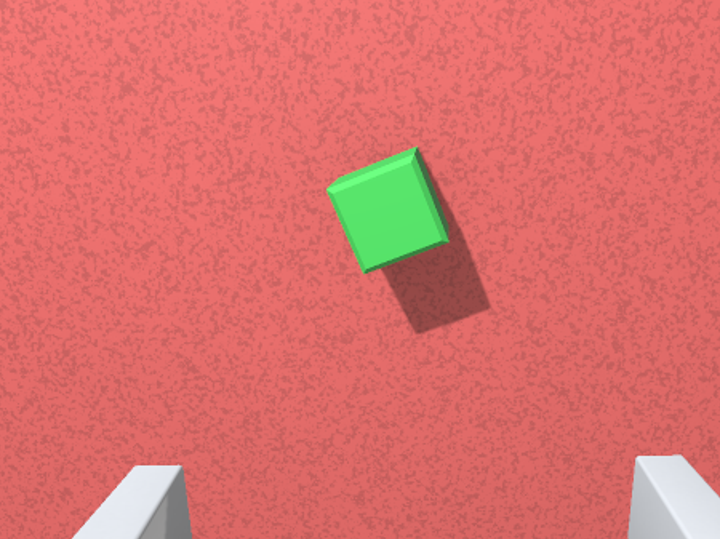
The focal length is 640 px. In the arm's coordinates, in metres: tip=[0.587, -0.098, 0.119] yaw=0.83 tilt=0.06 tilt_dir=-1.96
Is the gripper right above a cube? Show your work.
Cube: pixel (389, 210)
Going straight down, the gripper lands at: (425, 310)
Gap right in the image ≈ -0.009 m
Gap up in the image ≈ 0.036 m
Image right, in the arm's axes = (cos(yaw), sin(yaw)) = (cos(0.83), sin(0.83)) = (0.675, 0.738)
Image up, in the arm's axes = (-sin(yaw), cos(yaw)) = (-0.738, 0.675)
Move = gap right * image right + gap up * image up = -0.009 * (0.675, 0.738) + 0.036 * (-0.738, 0.675) = (-0.033, 0.018) m
Target = tip + move = (0.587, -0.098) + (-0.033, 0.018) = (0.554, -0.080) m
Length of the move = sqrt((-0.033)^2 + 0.018^2) = 0.038 m
Lined up (within 0.02 m)? 0.038 >= 0.02, so no
